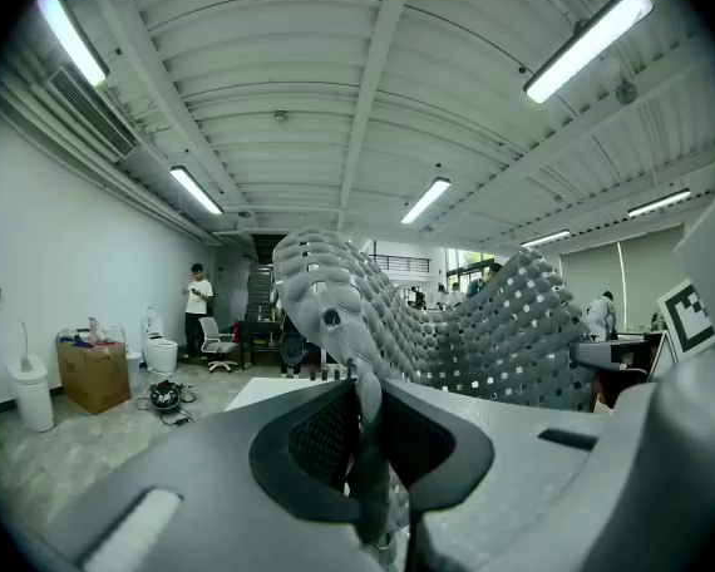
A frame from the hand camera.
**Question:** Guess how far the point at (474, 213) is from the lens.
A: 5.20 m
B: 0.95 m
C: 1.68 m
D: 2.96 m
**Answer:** D: 2.96 m

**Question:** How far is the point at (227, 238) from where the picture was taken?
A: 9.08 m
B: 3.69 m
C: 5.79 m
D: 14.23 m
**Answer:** B: 3.69 m

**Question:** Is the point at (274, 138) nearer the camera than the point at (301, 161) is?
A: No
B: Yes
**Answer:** B: Yes

